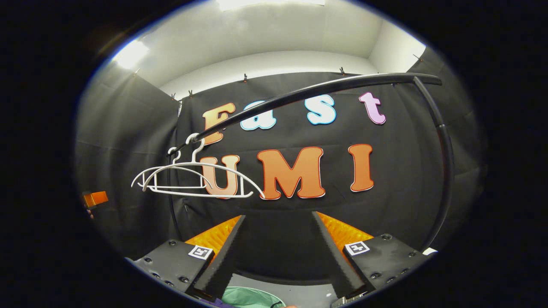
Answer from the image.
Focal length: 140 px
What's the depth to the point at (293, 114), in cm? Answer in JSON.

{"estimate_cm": 77.7}

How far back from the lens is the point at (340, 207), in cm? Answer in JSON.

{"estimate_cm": 65.2}

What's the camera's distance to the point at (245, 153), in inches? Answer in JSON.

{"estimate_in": 31.7}

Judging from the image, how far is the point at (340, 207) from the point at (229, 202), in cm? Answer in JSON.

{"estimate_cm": 66.7}

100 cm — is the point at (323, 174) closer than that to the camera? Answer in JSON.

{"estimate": true}

